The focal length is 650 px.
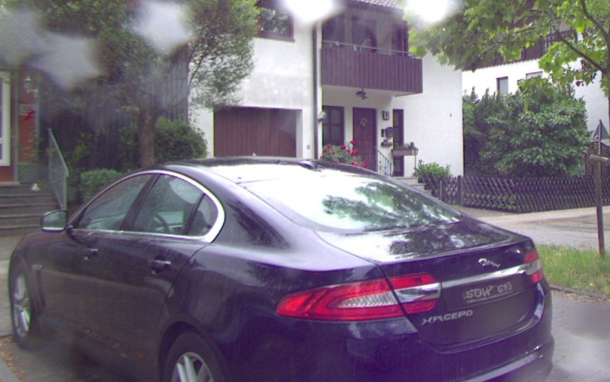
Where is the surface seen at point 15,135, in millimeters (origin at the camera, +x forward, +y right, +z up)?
(13523, -5579, 1085)

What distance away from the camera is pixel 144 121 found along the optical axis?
12633 millimetres

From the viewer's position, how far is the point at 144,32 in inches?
423

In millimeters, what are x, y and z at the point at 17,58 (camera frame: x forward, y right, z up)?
(11728, -4826, 2191)

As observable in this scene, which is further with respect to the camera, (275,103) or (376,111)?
(376,111)

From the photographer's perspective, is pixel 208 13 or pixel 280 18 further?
pixel 280 18

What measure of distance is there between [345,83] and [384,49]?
3209 mm

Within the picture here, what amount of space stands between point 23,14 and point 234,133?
6388 millimetres

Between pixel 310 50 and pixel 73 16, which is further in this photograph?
pixel 310 50

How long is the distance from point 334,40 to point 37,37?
823cm

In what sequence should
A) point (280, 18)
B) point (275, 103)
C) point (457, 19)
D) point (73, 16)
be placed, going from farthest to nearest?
1. point (280, 18)
2. point (275, 103)
3. point (73, 16)
4. point (457, 19)

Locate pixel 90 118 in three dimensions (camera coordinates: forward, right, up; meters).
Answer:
(14.33, -4.44, 1.49)

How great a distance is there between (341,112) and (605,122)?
14.9 m

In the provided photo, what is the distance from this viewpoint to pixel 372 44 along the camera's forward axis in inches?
787

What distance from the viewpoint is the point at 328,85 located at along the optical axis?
17890 millimetres

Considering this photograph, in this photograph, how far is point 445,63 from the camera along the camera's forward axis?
8902mm

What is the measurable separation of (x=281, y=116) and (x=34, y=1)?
7434 mm

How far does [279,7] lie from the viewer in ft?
55.2

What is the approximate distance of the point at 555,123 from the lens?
17.7 metres

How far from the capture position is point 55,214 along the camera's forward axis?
4.66 metres

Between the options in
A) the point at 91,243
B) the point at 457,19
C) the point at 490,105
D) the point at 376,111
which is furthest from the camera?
the point at 490,105

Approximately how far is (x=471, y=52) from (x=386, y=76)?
10.2 meters

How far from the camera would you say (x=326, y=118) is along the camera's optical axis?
19218mm
